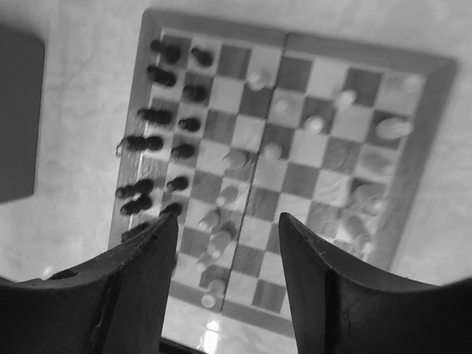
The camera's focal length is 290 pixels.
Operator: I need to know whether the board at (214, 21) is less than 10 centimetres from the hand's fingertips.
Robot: no
